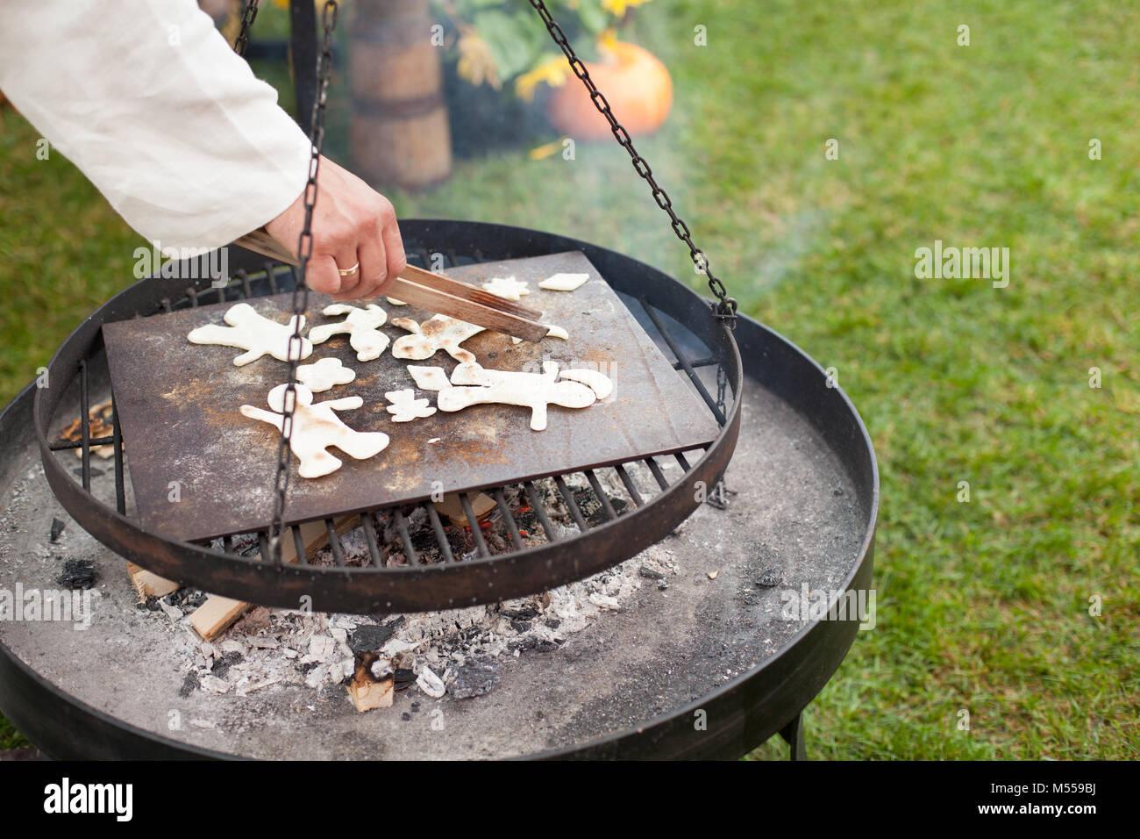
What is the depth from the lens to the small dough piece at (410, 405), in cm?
227.1
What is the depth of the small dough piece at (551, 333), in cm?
254.3
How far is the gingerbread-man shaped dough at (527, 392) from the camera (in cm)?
227.0
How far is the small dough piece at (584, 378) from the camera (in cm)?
234.6
